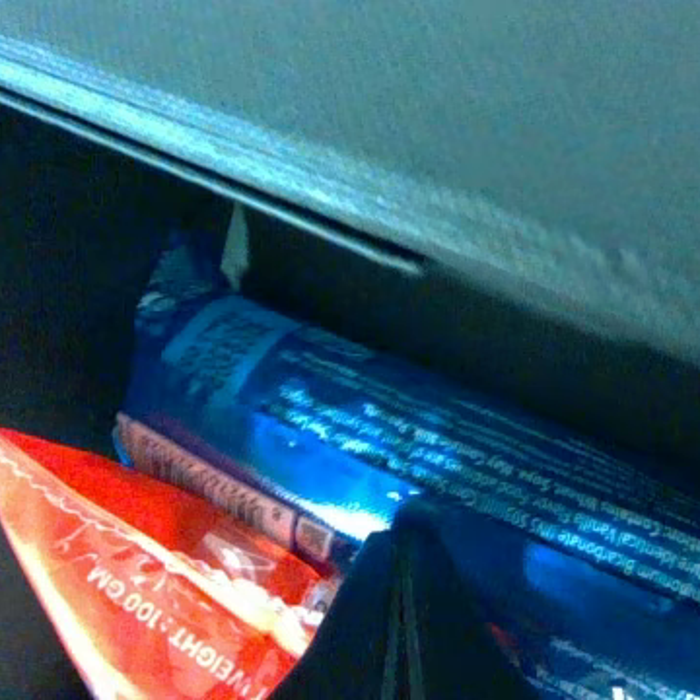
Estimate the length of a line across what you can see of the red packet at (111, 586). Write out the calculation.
Real size ≈ 2.9 cm
Edges: (78, 665), (156, 480)
Apparent size = √((156 - 78)² + (665 - 480)²) = 201 px
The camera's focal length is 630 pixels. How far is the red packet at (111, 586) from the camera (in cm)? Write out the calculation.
Distance = focal length · real size / apparent size = 630 · 2.9 / 201 = 9.1 cm
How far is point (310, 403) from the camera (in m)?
0.102
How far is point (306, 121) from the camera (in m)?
0.067
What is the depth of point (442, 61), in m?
0.063
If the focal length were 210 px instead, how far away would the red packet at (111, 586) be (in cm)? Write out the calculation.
Distance = focal length · real size / apparent size = 210 · 2.9 / 201 = 3.0 cm
